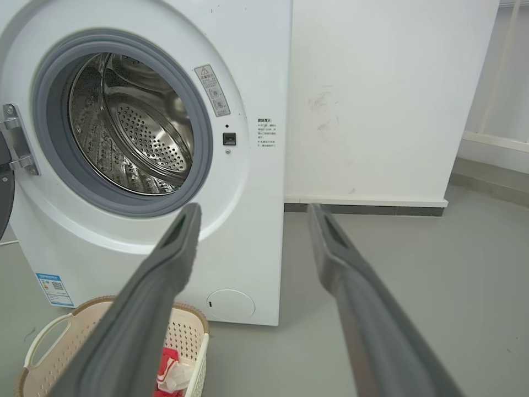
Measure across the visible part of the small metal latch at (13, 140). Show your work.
True size: about 11.5 cm
Opposite edges: (2, 107), (23, 167)
Apparent size = sqrt((23 - 2)^2 + (167 - 107)^2) = 64 px
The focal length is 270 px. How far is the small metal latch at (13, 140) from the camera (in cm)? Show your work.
Distance = focal length * true size / apparent size = 270 * 11.5 / 64 = 48.5 cm
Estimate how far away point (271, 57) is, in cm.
38.5
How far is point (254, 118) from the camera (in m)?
0.43
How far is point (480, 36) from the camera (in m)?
0.82
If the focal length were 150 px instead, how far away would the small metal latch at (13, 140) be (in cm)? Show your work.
Distance = focal length * true size / apparent size = 150 * 11.5 / 64 = 27.0 cm
